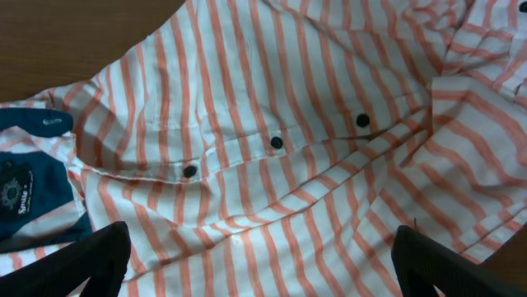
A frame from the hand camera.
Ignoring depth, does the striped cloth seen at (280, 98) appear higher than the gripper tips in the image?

Yes.

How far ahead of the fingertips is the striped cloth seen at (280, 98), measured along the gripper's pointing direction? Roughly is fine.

8 in.

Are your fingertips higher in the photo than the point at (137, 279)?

Yes.

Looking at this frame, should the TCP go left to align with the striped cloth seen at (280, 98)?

No.

